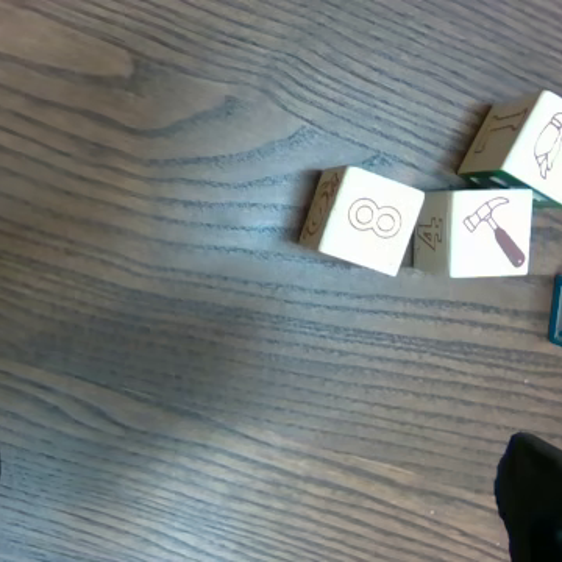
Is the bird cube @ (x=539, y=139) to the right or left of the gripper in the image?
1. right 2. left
1

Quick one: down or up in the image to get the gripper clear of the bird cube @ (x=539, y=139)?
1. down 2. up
1

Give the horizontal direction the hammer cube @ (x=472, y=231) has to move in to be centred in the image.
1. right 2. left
2

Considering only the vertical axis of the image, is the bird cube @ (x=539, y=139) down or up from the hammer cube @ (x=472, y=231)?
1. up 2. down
1

